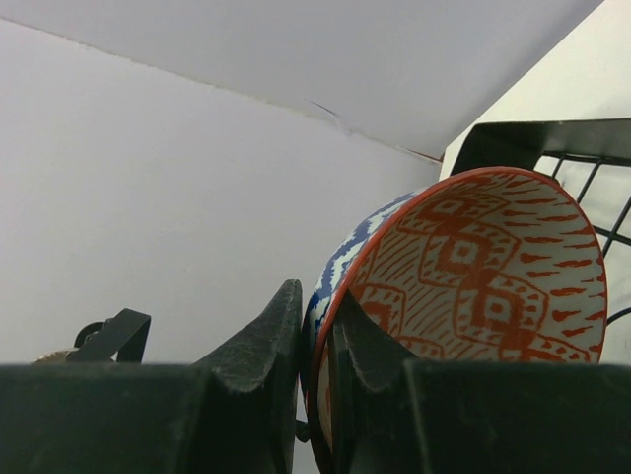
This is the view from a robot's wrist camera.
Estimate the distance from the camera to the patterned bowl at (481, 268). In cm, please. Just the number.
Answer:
16.2
